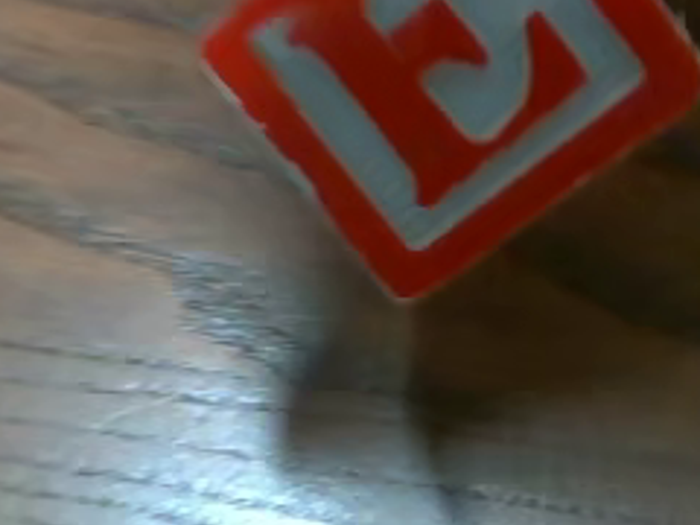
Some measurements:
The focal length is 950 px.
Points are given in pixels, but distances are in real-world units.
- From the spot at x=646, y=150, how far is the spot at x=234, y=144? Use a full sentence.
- The straight-line distance between the spot at x=646, y=150 and the spot at x=234, y=144 is 5 centimeters.
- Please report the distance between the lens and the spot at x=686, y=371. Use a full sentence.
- The z-distance from the camera to the spot at x=686, y=371 is 11 centimeters.
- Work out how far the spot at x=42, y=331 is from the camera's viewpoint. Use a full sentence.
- In camera coordinates, the spot at x=42, y=331 has a depth of 12 centimeters.
